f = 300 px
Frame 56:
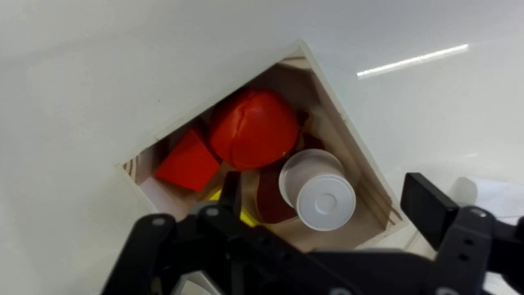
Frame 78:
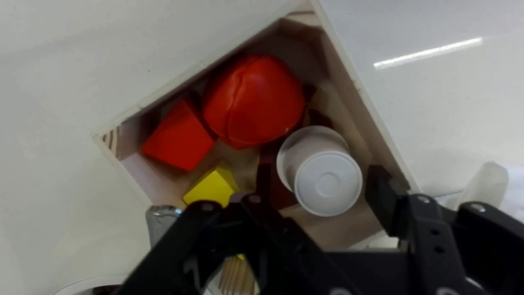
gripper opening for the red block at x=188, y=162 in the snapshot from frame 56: 3.1 cm.
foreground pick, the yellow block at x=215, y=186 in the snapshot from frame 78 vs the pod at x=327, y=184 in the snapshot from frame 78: The pod.
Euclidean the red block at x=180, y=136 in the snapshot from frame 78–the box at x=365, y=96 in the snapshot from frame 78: 10.1 cm.
